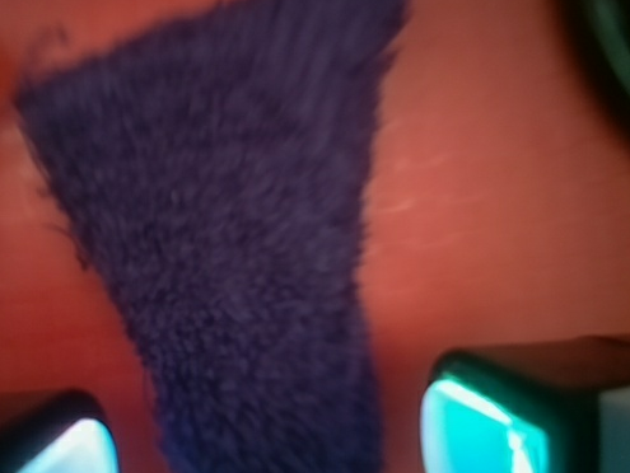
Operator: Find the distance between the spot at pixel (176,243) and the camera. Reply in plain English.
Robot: I'd estimate 0.071 m.
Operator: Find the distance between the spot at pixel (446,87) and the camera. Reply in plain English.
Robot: I'd estimate 0.091 m.
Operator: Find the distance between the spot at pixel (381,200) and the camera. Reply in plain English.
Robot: I'd estimate 0.086 m.
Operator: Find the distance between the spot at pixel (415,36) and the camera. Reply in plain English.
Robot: I'd estimate 0.090 m.
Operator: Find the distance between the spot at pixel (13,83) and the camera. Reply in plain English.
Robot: I'd estimate 0.074 m.
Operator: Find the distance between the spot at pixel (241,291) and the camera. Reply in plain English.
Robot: I'd estimate 0.071 m.
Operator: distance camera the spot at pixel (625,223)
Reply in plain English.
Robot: Close to 0.096 m.
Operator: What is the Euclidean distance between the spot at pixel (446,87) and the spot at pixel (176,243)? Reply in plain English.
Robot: Around 0.064 m, point to point.
